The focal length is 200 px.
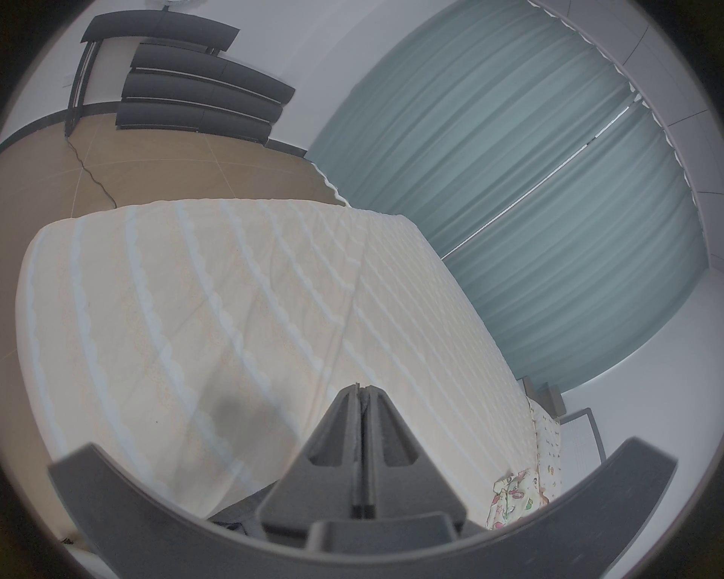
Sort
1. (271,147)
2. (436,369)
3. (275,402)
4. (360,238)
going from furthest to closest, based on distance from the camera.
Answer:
(271,147), (360,238), (436,369), (275,402)

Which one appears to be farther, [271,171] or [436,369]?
[271,171]

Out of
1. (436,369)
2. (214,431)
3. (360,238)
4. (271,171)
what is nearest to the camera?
(214,431)

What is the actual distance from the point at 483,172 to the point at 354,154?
1065 millimetres

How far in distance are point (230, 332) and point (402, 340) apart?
32.9 centimetres

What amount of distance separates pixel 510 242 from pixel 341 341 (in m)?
1.427

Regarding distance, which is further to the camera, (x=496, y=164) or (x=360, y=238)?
(x=496, y=164)

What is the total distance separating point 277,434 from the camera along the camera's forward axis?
0.559ft

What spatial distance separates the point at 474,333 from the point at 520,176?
1.115 meters

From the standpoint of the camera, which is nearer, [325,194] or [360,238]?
[360,238]

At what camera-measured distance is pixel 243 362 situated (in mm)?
191

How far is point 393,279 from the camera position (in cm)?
54.9

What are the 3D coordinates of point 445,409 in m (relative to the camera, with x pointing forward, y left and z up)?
(0.382, -0.193, -0.274)

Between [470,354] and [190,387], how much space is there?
2.592ft

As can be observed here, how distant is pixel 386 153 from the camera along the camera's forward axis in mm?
1382

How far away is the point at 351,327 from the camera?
0.337 m

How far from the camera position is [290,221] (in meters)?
0.370

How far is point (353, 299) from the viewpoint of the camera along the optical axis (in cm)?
37.9

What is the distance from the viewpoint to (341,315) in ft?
1.096

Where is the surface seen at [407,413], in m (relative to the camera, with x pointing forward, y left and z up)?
(0.305, -0.082, -0.220)

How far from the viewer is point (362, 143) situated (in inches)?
56.51

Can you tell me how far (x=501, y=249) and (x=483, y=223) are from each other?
0.747 ft

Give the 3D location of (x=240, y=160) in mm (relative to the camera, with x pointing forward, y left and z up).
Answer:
(1063, 824, 888)
